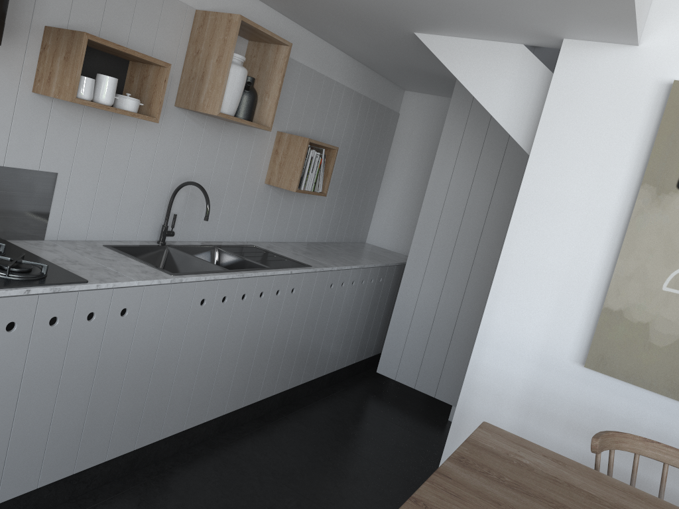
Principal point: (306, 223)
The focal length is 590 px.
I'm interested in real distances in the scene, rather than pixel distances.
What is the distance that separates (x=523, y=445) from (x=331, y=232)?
10.4 ft

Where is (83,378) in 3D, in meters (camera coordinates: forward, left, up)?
(2.16, 0.82, -0.57)

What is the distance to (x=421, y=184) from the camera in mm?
5086

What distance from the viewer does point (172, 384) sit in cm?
261

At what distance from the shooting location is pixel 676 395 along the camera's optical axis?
2294 mm

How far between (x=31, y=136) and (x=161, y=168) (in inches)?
29.0

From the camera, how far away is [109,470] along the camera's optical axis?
2421 mm

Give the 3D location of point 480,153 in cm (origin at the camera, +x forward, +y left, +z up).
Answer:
(397, -118, 47)

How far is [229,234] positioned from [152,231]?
651 mm

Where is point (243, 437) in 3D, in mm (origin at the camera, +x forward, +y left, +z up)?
(3098, 324, -1132)

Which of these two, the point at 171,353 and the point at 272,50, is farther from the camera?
the point at 272,50

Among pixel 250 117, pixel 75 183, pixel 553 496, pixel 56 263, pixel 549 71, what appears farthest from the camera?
pixel 250 117

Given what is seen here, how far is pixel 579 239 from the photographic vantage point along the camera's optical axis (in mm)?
2543

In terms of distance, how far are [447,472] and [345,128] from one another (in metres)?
3.37

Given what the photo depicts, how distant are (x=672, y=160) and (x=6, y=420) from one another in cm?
263

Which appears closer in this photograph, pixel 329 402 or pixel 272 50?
pixel 272 50

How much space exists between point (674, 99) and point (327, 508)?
226cm

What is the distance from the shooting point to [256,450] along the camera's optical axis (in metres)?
3.00

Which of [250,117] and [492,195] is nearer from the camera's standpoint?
[250,117]

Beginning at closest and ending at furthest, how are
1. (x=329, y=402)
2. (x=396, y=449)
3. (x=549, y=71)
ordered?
1. (x=549, y=71)
2. (x=396, y=449)
3. (x=329, y=402)

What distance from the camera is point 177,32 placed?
283 centimetres

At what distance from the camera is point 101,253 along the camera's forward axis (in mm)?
2543

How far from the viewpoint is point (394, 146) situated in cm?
522
